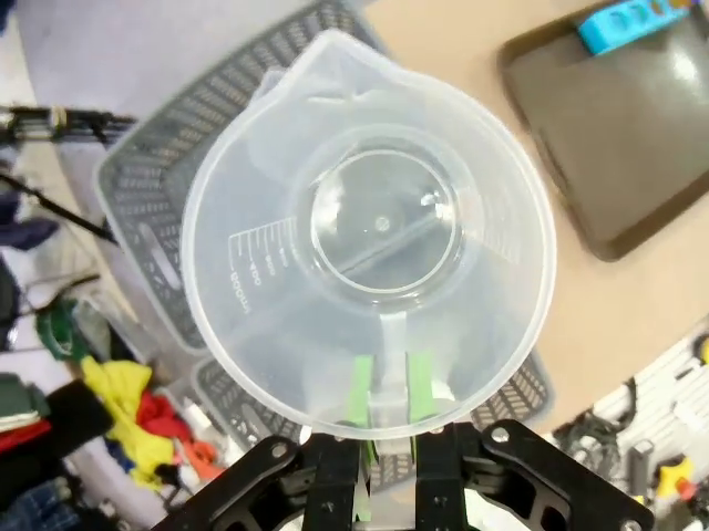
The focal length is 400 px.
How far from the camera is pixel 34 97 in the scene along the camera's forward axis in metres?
1.402

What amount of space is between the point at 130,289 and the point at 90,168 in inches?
20.80

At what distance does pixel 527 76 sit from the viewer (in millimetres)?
404

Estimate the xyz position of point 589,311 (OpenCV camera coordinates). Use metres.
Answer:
(0.300, 0.051, 0.455)

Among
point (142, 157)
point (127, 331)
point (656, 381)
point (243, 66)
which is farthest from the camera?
point (127, 331)

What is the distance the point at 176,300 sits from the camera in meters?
0.384

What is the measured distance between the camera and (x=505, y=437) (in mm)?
97

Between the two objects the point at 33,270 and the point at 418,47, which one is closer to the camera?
the point at 418,47

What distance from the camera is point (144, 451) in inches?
49.51

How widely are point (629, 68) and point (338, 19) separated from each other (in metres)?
0.376

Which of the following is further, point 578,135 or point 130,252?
point 578,135

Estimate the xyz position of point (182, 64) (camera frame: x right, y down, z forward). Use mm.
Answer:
(-681, -812, 1326)

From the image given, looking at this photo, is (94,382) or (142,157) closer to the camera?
(142,157)

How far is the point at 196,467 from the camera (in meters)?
1.325

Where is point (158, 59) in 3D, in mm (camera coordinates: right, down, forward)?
(-797, -861, 1328)

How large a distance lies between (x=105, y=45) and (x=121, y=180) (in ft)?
5.157

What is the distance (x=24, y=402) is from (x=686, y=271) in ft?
4.774

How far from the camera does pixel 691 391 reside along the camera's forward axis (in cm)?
59.3

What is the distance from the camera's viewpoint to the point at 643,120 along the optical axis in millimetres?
396

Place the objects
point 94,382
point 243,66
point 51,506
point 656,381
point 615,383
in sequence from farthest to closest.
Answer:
1. point 94,382
2. point 51,506
3. point 656,381
4. point 615,383
5. point 243,66

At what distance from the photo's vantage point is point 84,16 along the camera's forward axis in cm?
130.4

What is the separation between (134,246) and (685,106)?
703mm

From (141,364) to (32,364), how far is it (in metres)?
0.774
